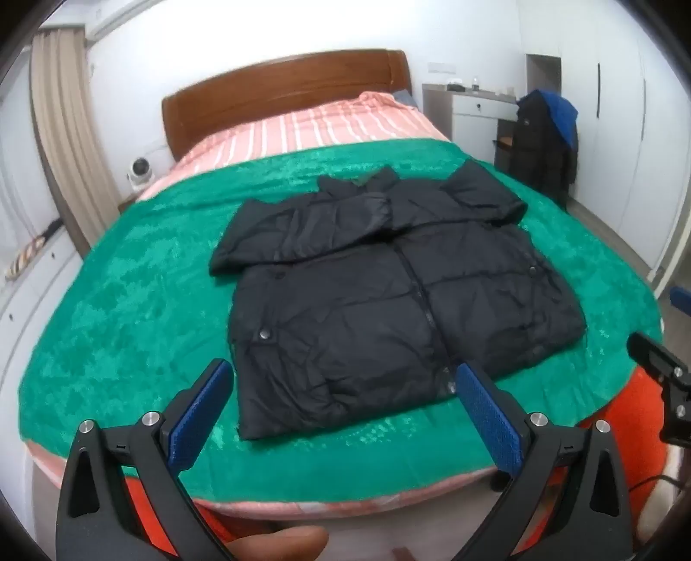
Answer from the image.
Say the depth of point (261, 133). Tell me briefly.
The depth of point (261, 133) is 141 cm.
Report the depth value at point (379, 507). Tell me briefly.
Measured from the camera, point (379, 507) is 20 cm away.
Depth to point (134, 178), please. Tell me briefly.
From where the picture was taken, point (134, 178) is about 167 cm away.
